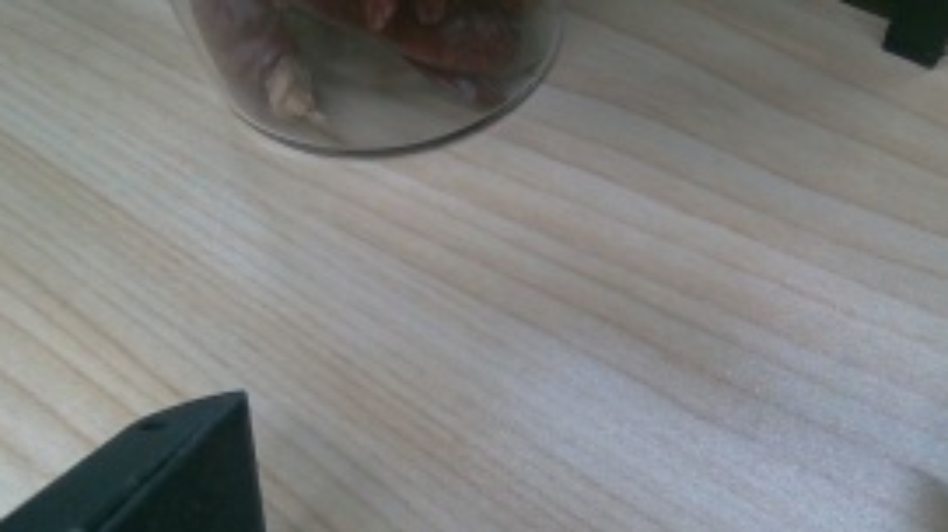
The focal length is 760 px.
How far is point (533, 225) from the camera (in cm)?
11.9
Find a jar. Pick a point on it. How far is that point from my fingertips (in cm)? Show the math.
Where the fingertips would meet: pixel (615, 404), depth ≈ 11.2 cm
Jar: pixel (379, 40), depth ≈ 10.9 cm
Ahead = object depth - fingertip depth = 10.9 - 11.2 = -0.3 cm
Right of the fingertips ≈ -3.4 cm
Down from the fingertips ≈ -5.2 cm
Distance = √(ahead² + right² + down²) = √((-0.3)² + (-3.4)² + (-5.2)²) = 6.2 cm
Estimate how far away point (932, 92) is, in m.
0.132
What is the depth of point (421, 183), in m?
0.123
